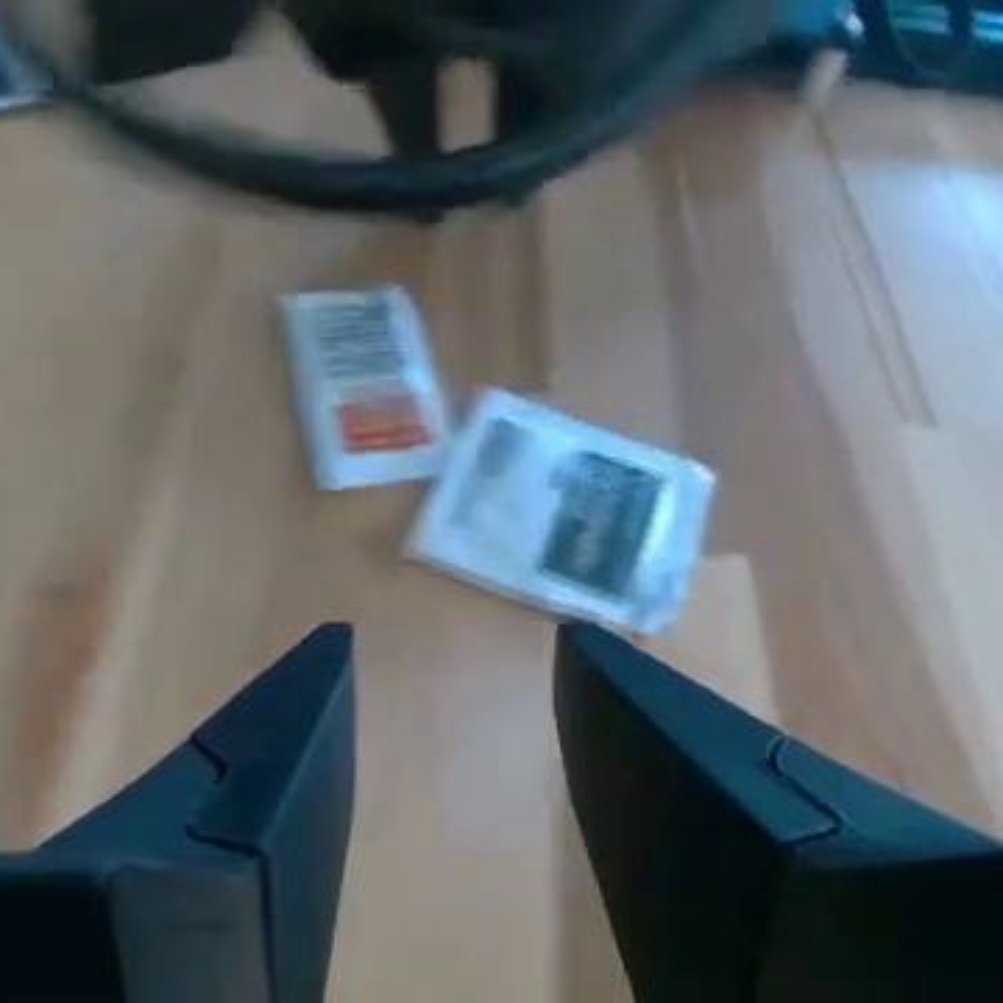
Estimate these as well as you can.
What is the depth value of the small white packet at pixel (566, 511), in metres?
0.200 m.
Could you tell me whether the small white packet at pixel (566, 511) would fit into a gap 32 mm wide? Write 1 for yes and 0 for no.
0
